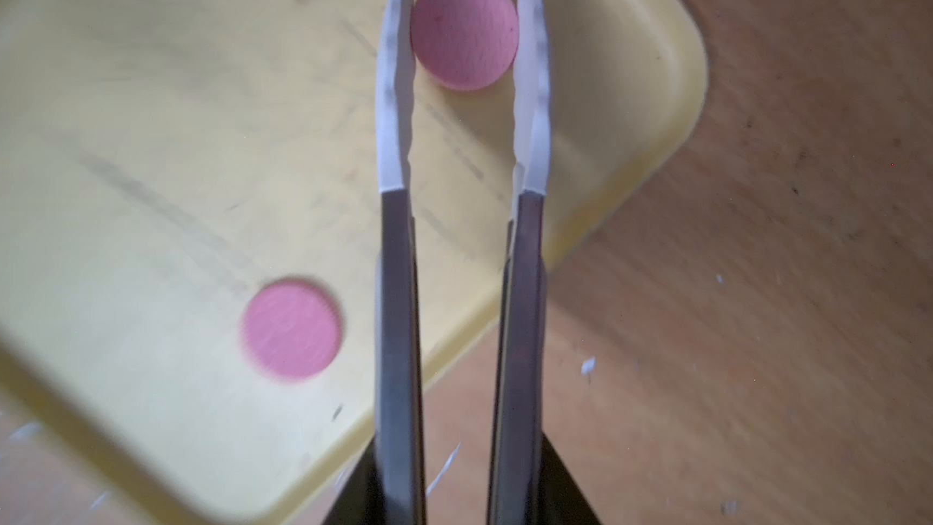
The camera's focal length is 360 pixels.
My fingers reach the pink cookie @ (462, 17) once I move 0.4 centimetres right, 9.8 centimetres up and 10.4 centimetres forward.
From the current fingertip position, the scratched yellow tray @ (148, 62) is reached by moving 12.4 centimetres left, 8.3 centimetres up and 9.9 centimetres forward.
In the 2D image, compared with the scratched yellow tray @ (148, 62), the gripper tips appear lower.
